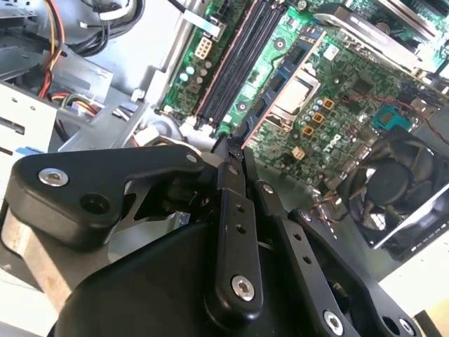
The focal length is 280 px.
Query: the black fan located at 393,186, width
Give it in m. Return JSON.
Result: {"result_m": 0.090}
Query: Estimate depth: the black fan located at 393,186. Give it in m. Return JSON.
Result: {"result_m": 0.249}
